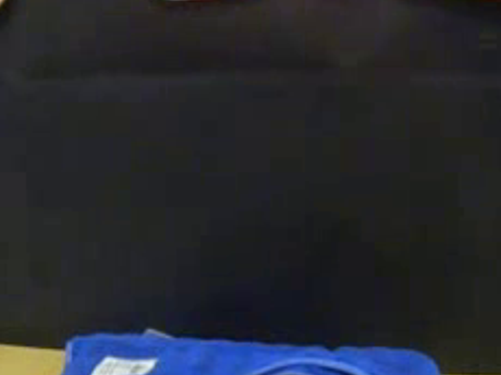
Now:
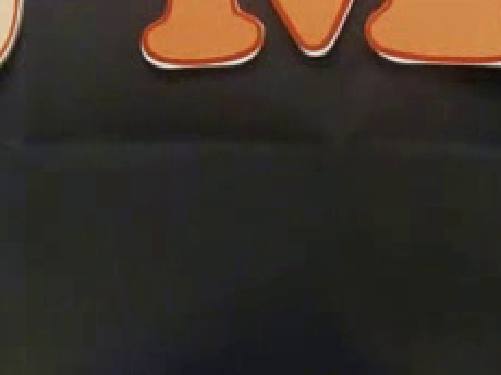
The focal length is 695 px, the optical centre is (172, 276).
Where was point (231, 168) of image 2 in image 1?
[241, 102]
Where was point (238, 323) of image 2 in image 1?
[249, 262]
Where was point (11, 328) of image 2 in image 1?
[14, 271]
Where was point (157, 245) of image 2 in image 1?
[165, 182]
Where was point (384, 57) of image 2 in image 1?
out of view
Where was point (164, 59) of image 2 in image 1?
out of view
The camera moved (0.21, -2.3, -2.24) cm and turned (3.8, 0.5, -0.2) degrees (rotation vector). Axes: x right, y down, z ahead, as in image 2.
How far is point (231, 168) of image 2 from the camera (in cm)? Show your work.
Match in image 1: (241, 102)
Lens distortion: too large to triangulate
Depth: about 62.5 cm
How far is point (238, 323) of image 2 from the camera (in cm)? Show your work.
Match in image 1: (249, 262)
Lens distortion: too large to triangulate
Depth: about 65.3 cm
